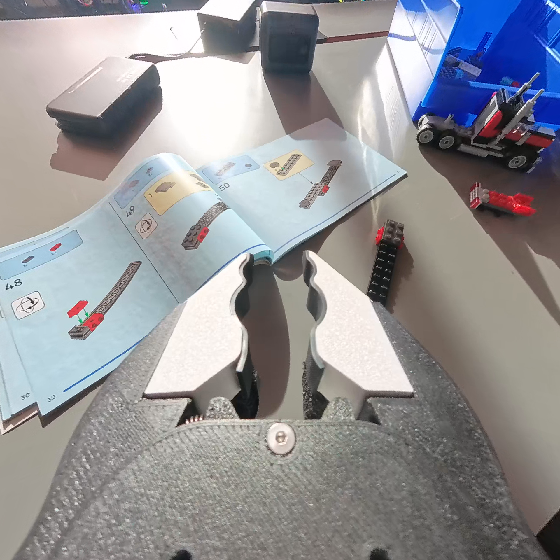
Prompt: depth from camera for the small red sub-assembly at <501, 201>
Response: about 234 millimetres

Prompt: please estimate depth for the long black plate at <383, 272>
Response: about 192 millimetres

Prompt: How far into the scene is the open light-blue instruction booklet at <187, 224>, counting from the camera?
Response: about 171 millimetres

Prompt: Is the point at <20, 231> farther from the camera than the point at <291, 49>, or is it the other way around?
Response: the point at <291, 49>

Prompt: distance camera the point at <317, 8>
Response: about 486 millimetres

